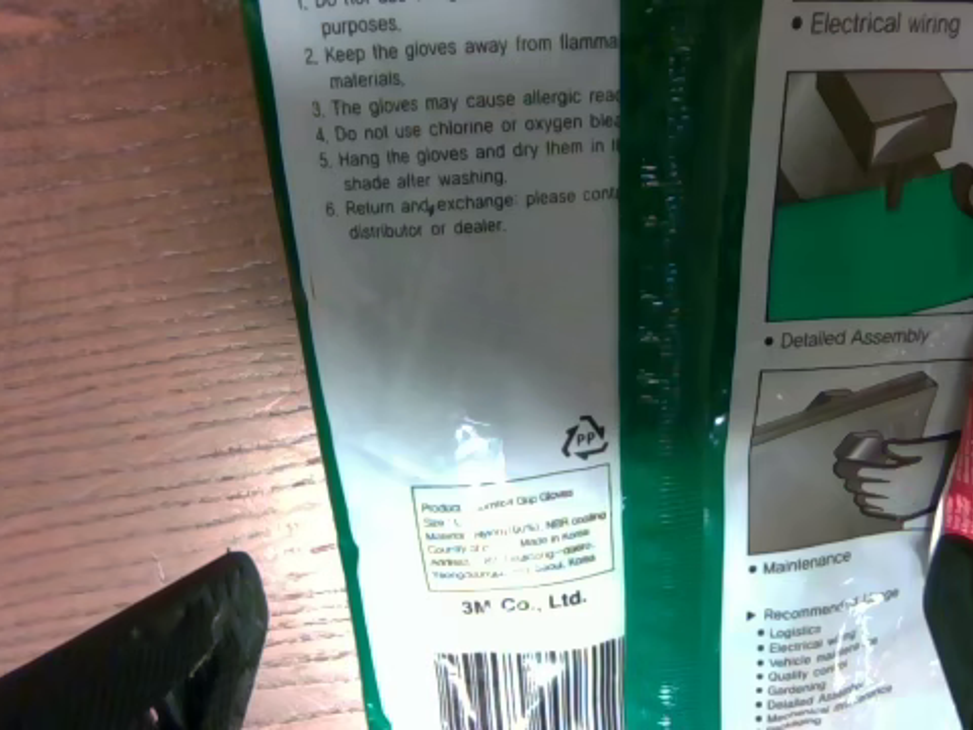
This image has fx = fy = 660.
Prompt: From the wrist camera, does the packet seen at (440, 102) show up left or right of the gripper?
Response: left

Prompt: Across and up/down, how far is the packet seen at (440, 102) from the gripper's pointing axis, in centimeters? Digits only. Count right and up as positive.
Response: (-2.0, 6.6)

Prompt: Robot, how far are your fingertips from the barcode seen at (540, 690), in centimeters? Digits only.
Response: 4.6

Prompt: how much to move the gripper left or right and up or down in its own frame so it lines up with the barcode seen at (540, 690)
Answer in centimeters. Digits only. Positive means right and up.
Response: (-0.8, -4.1)

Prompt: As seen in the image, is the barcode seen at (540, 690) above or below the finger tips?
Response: below

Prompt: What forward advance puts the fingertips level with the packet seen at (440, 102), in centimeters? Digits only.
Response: 2.7

